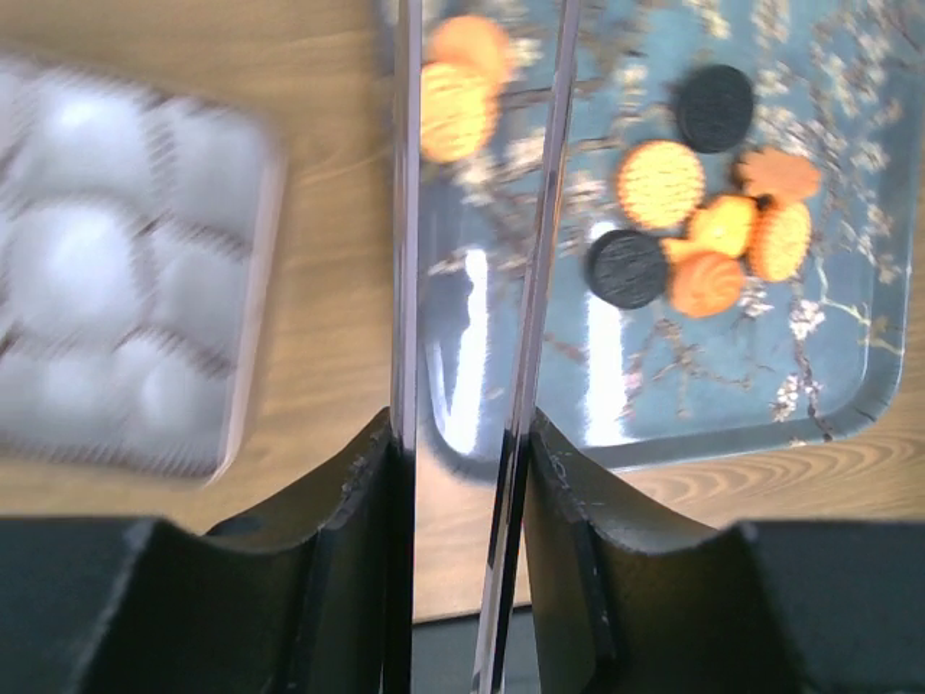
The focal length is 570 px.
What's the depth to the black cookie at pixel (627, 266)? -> 32.0 cm
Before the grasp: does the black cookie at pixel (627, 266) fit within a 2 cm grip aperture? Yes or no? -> no
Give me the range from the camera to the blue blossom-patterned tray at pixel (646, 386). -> 35.3 cm
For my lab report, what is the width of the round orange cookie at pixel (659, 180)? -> 5.0 cm
